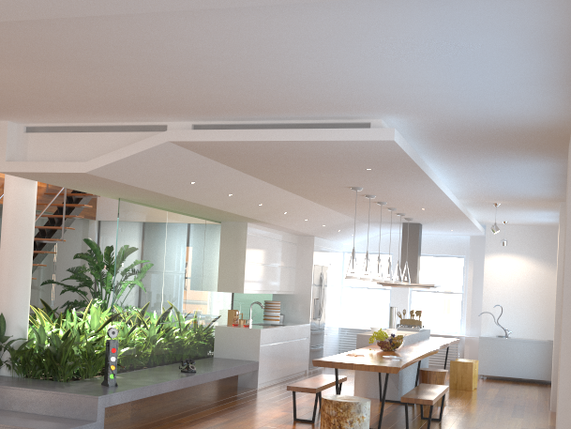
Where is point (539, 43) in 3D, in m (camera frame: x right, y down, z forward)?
(1.26, -0.84, 4.23)

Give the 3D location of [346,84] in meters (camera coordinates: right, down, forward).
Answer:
(0.38, -0.80, 5.26)

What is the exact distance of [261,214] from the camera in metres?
10.7

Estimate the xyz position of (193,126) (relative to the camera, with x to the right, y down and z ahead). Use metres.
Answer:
(-0.74, -0.71, 6.75)

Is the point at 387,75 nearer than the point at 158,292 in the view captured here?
Yes

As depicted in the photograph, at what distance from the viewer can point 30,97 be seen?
6.08m

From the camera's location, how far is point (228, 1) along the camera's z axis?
3569 mm

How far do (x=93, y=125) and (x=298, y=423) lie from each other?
377 cm

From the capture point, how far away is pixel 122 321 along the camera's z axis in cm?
895

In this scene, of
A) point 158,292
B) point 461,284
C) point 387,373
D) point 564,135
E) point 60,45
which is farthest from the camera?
point 461,284

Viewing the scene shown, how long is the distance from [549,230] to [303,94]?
402 inches

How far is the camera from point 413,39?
427cm

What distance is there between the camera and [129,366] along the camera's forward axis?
9.14 meters

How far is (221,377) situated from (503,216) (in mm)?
5732

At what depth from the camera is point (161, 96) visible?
5836mm

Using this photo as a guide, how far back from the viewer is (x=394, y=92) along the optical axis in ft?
17.7

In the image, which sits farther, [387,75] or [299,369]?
[299,369]

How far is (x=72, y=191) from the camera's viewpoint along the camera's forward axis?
11.6m

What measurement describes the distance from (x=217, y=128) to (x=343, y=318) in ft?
33.1

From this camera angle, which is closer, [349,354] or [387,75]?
[387,75]

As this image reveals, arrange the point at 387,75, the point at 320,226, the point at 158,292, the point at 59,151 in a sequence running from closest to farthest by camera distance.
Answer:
the point at 387,75
the point at 59,151
the point at 158,292
the point at 320,226

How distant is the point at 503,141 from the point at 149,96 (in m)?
2.93

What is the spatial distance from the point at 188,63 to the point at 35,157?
2.75m
